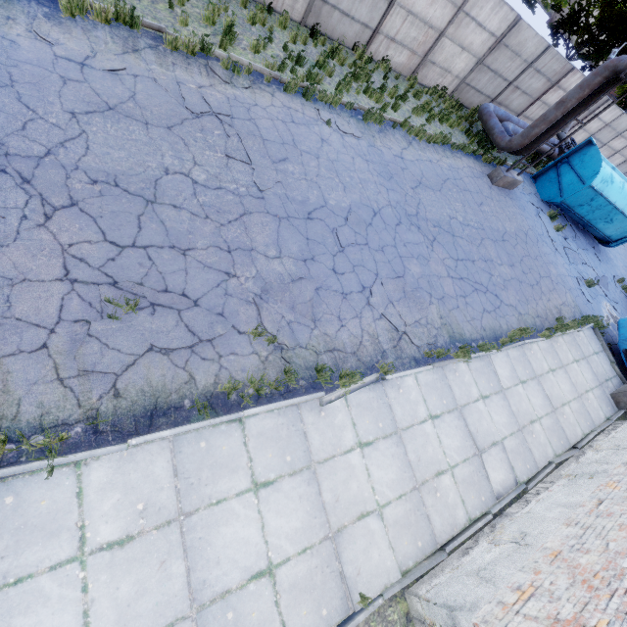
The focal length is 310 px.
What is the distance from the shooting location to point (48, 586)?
322 centimetres

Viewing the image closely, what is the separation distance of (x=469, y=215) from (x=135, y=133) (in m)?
10.9

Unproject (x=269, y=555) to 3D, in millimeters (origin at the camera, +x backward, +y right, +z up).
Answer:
(-4262, -593, -3296)

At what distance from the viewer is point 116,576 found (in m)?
3.48

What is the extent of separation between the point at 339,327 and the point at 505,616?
15.4 feet

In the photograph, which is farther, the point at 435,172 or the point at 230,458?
the point at 435,172

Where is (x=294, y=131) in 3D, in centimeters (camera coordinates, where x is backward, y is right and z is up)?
(-849, -52, 492)

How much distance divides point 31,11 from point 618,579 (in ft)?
43.1

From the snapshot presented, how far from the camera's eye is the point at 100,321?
173 inches

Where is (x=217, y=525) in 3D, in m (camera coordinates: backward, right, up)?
(-4.11, -1.27, -2.78)

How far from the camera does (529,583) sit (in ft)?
14.2

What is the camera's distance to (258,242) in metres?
6.35

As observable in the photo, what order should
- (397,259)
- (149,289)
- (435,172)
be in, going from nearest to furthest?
(149,289) → (397,259) → (435,172)

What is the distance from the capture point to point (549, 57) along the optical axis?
1527cm

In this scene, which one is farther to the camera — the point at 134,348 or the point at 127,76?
the point at 127,76

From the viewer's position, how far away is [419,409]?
261 inches

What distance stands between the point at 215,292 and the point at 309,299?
1.81 m

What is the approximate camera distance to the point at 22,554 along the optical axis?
3.22m

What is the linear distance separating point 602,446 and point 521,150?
1222cm

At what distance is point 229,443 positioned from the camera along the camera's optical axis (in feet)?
15.1

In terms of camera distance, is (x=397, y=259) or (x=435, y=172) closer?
(x=397, y=259)

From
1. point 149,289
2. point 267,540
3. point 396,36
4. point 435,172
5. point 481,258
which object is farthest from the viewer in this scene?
point 396,36

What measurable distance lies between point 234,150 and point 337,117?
15.1 feet
